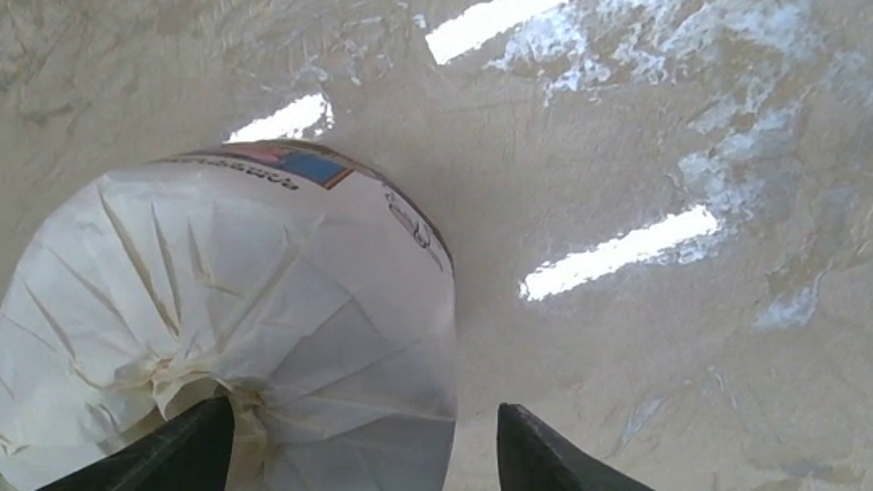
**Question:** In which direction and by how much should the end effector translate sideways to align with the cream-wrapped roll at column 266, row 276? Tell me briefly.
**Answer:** Best guess: 0.8 inches left.

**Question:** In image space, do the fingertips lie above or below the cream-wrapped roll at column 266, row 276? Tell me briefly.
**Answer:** The fingertips appear below the cream-wrapped roll at column 266, row 276 in the image.

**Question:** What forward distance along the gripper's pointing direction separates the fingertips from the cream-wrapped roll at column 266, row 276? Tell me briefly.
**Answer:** Roughly 0.5 inches.

